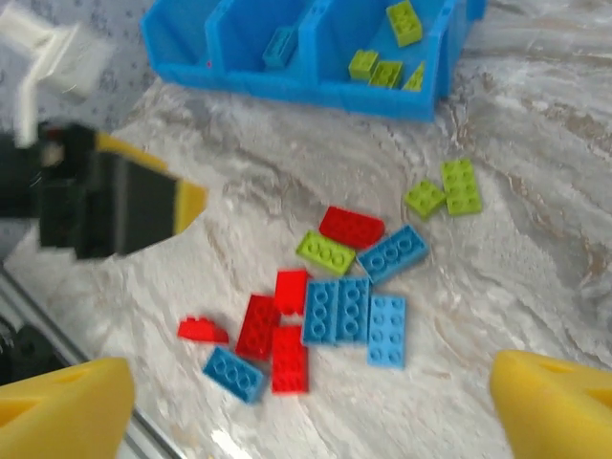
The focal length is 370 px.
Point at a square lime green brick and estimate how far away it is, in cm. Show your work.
Position in the image: (361, 66)
Edge pixels: (349, 64), (375, 66)
Size in the image = √((375 − 349)² + (66 − 64)²) = 26 px
Physical size ≈ 3.6 cm
Depth = focal length × physical size / size in the image = 370 × 3.6 / 26 = 51.2 cm
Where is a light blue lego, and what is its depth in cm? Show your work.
Position in the image: (387, 310)
Edge pixels: (385, 366), (390, 295)
Size in the image = √((390 − 385)² + (366 − 295)²) = 71 px
Physical size ≈ 6.4 cm
Depth = focal length × physical size / size in the image = 370 × 6.4 / 71 = 33.4 cm
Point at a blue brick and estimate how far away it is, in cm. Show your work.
Position in the image: (400, 251)
Edge pixels: (366, 271), (421, 238)
Size in the image = √((421 − 366)² + (271 − 238)²) = 64 px
Physical size ≈ 6.3 cm
Depth = focal length × physical size / size in the image = 370 × 6.3 / 64 = 36.4 cm
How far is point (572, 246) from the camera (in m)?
0.338
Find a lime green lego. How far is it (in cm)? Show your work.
Position in the image: (317, 249)
Edge pixels: (319, 265), (332, 240)
Size in the image = √((332 − 319)² + (265 − 240)²) = 28 px
Physical size ≈ 3.1 cm
Depth = focal length × physical size / size in the image = 370 × 3.1 / 28 = 41.0 cm
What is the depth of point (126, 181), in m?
0.203
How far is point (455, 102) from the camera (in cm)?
44.8
